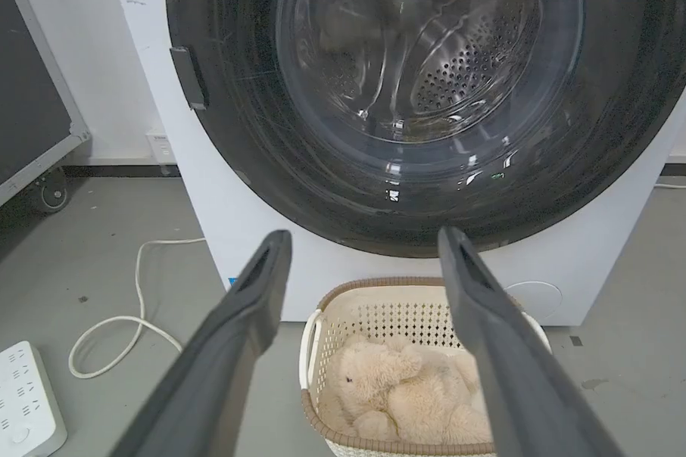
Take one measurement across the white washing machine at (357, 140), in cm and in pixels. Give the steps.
Physical size ≈ 59.3 cm
Endpoints: (169, 140), (675, 140)
Size in the image = 675 - 169 = 506 px
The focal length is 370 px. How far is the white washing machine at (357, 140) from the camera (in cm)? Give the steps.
Distance = focal length × physical size / size in the image = 370 × 59.3 / 506 = 43.4 cm
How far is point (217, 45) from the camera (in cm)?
36.2
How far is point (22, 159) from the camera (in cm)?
86.9
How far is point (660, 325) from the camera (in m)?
0.67
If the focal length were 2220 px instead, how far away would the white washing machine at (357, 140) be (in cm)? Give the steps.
Distance = focal length × physical size / size in the image = 2220 × 59.3 / 506 = 260.2 cm
